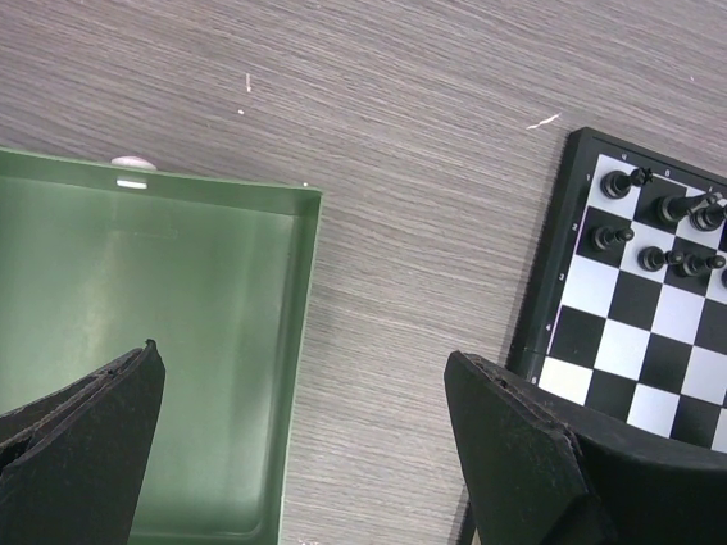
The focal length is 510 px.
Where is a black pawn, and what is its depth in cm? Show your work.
Location: (617, 182)
Opposite edges: (602, 186), (649, 181)
Size in pixels = √((649 - 602)² + (186 - 181)²) = 47 px
Actual size ≈ 2.6 cm
Depth = focal length × actual size / size in pixels = 510 × 2.6 / 47 = 28.2 cm
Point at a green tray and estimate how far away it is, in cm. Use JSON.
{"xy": [48, 263], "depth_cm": 27.4}
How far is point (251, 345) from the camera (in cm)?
29.0
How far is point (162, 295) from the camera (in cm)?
28.3
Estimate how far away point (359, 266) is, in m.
0.300
